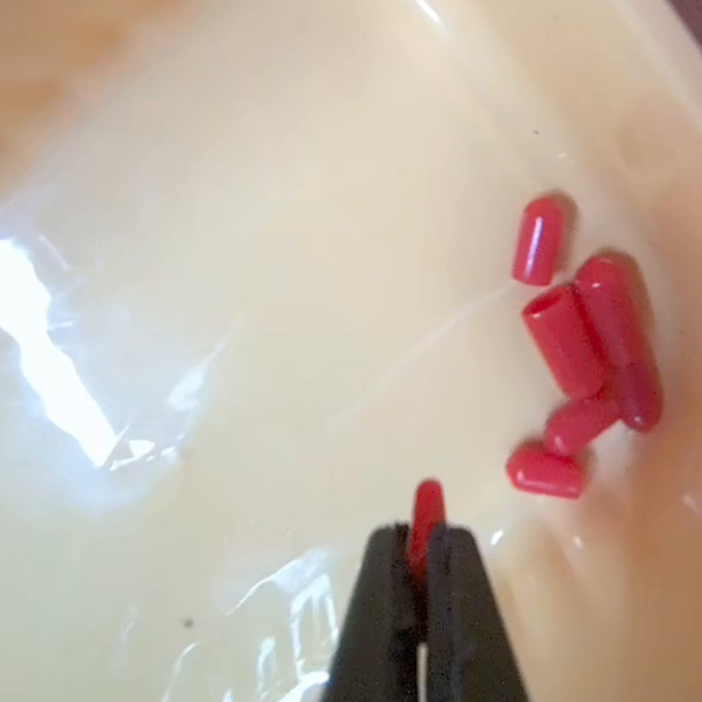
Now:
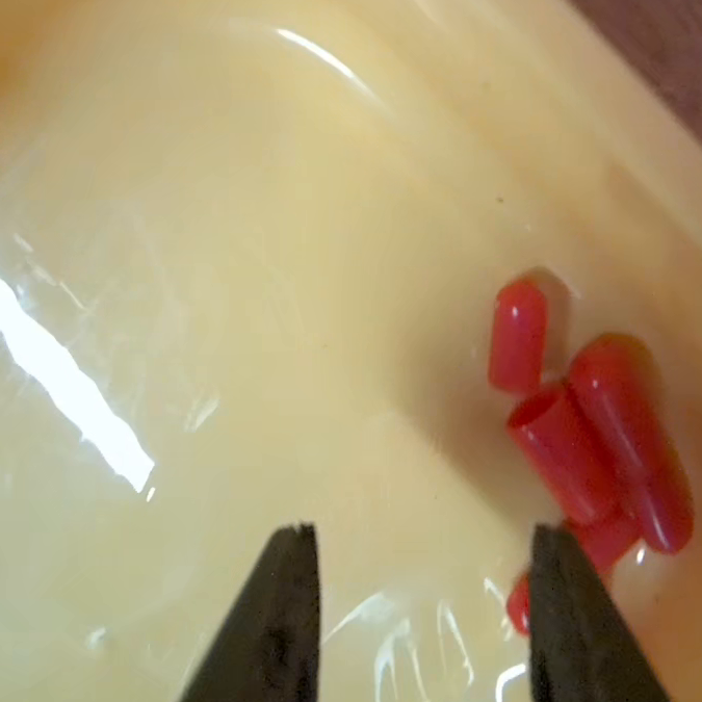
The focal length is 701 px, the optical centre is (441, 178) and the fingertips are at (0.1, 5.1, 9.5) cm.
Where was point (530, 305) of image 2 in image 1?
[551, 218]
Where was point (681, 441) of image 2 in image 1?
[657, 342]
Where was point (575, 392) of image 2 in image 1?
[578, 292]
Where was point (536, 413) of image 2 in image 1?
[545, 305]
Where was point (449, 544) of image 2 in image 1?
[462, 407]
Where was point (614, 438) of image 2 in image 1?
[605, 332]
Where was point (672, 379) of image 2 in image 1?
[655, 291]
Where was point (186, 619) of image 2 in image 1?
[247, 447]
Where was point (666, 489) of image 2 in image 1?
[642, 379]
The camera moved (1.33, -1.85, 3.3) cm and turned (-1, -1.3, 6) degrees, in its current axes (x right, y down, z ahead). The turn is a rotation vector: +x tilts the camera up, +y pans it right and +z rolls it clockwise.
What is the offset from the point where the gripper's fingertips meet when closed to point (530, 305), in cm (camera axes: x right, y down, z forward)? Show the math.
In image 1: (551, 218)
Lens distortion: small
Corrected for the turn = (551, 218) rotated by (1, 1.3, -6) degrees = (570, 193)
Shift in y = 193 − 305 = -112 px
Pixels from centre = 193 − 178 = 15 px
Depth = (focal length × move down − pixels from centre × move ahead) ÷ shift = (701 × (-1.85) − 15 × 3.3) ÷ (-112) = (-1296.85 − 49.5) ÷ (-112) = -1346.35 ÷ (-112) = 12.0 cm
Right of the camera ≈ 1.5 cm
Down from the camera ≈ 2.0 cm
Offset = (right, down, depth) − fingertips = (1.5, 2.0, 12.0) − (0.1, 5.1, 9.5) = (1.4, -3.1, 2.5) cm
Between the fingers? no
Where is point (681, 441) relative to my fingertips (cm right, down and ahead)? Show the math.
In image 1: (657, 342)
Lens distortion: small
Corrected for the turn = (657, 342) rotated by (1, 1.3, -6) degrees = (689, 306)
Shift in y = 306 − 441 = -135 px
Pixels from centre = 306 − 178 = 128 px
Depth = (focal length × move down − pixels from centre × move ahead) ÷ shift = (701 × (-1.85) − 128 × 3.3) ÷ (-135) = (-1296.85 − 422.4) ÷ (-135) = -1719.25 ÷ (-135) = 12.7 cm
Right of the camera ≈ 4.4 cm
Down from the camera ≈ 4.4 cm
Offset = (right, down, depth) − fingertips = (4.4, 4.4, 12.7) − (0.1, 5.1, 9.5) = (4.3, -0.7, 3.2) cm
Between the fingers? no
